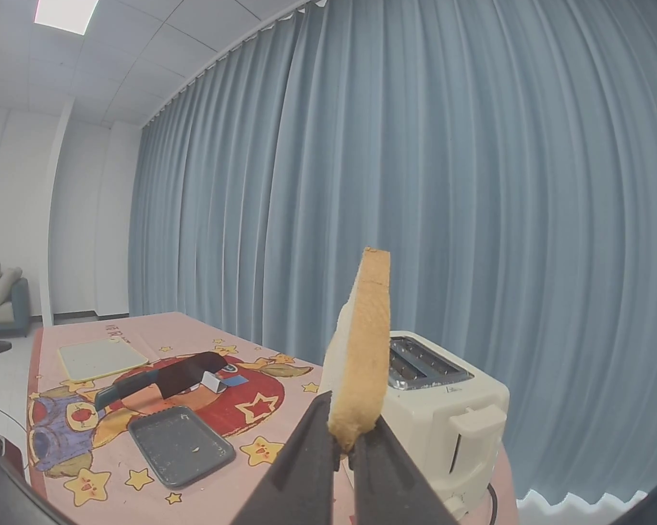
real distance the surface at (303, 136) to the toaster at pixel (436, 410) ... 1430 mm
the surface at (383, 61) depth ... 1006 mm
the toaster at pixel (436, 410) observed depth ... 163 mm
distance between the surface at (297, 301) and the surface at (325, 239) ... 343 mm
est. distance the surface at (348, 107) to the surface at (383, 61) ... 293 mm
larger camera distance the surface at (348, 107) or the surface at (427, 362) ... The surface at (348, 107)
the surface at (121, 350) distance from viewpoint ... 538 mm
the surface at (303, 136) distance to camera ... 1312 mm
